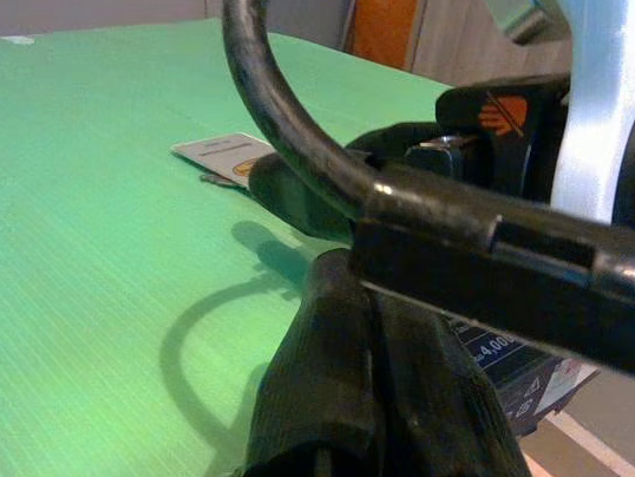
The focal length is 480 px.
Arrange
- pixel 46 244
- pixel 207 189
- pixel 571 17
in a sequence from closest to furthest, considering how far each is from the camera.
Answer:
pixel 571 17 < pixel 46 244 < pixel 207 189

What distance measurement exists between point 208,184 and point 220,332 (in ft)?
0.339

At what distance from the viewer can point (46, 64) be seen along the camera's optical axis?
1.336 ft

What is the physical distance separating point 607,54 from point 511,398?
122mm

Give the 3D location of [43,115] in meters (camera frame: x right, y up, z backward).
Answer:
(-0.180, 0.081, -0.312)

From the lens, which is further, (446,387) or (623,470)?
(623,470)

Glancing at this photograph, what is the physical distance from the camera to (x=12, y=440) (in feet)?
0.419

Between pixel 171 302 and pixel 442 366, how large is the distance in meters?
0.132

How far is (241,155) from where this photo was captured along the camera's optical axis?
27.3 centimetres

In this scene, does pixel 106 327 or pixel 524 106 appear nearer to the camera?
pixel 524 106

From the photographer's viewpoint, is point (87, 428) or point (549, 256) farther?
point (87, 428)

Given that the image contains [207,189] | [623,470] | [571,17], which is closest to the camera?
[571,17]

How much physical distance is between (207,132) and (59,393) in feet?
0.658

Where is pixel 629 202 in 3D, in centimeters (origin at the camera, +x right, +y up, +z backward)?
(6.3, 0.7, -9.5)

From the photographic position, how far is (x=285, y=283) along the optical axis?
0.617 feet

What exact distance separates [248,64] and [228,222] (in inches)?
6.28

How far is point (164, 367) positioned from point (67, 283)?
2.29 inches

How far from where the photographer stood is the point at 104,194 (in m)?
0.234

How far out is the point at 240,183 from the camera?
0.799 ft

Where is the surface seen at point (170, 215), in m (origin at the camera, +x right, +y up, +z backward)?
(-0.068, 0.011, -0.223)

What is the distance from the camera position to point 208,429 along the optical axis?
136 mm

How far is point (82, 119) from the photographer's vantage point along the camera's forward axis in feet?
1.017

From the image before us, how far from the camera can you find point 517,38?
11.6 cm
